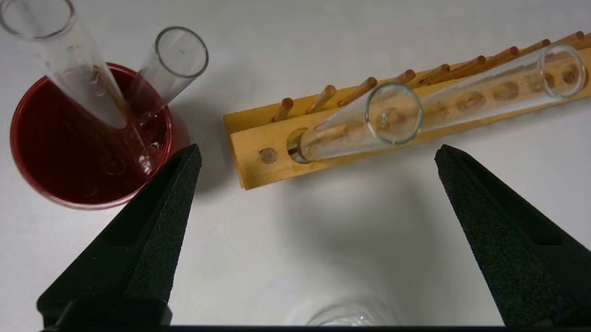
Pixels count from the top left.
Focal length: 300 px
Depth ordering question: the dark red opaque cup seen at [88, 138] in front of point [514, 15] relative to the camera? Yes or no? Yes
Depth ordering question: point [304, 23] in front of point [582, 29] relative to the camera? Yes or no? Yes
Depth ordering question: point [33, 128] in front of point [261, 277] relative to the camera? Yes or no? Yes
